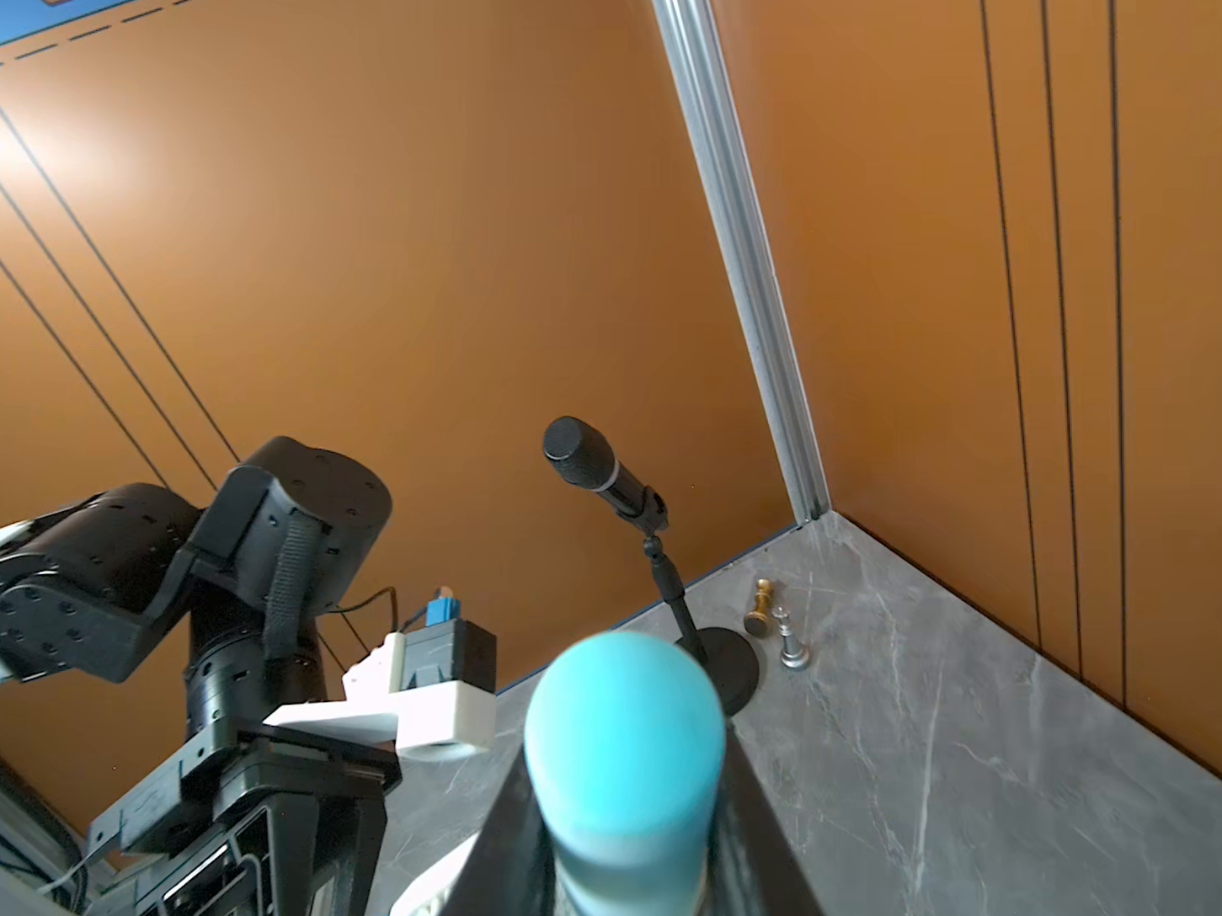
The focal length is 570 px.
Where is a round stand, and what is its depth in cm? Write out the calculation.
Position in the image: (732, 663)
Opposite edges: (716, 627), (747, 702)
Span in the image = √((747 - 716)² + (702 - 627)²) = 81 px
Real span ≈ 8.6 cm
Depth = focal length · real span / span in the image = 570 · 8.6 / 81 = 60.5 cm
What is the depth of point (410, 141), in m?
0.580
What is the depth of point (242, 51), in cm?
52.2
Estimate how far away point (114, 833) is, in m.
0.209
